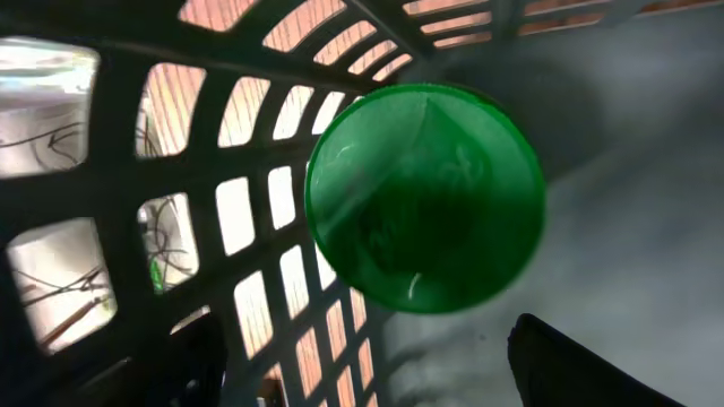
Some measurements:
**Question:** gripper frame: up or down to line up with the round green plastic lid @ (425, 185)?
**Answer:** up

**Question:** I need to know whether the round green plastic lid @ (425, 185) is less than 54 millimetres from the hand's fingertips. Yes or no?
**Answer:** yes

